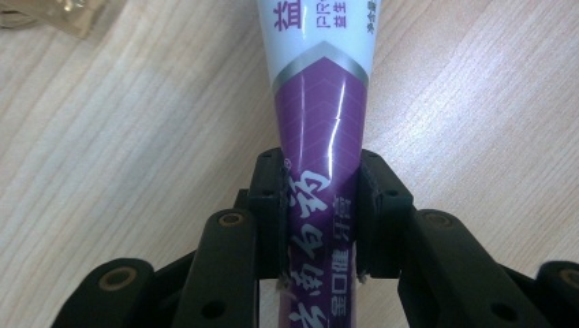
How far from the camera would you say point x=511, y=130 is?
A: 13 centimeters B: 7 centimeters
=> A
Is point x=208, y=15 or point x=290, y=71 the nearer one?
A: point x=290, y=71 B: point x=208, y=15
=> A
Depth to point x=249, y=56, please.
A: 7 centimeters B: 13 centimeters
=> B
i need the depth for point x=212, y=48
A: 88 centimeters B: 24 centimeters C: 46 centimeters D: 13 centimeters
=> D
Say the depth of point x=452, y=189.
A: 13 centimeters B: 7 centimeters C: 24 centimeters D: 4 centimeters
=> A
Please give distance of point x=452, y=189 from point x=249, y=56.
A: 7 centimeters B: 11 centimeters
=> B
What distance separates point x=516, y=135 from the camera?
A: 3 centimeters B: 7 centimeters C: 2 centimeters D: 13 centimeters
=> D
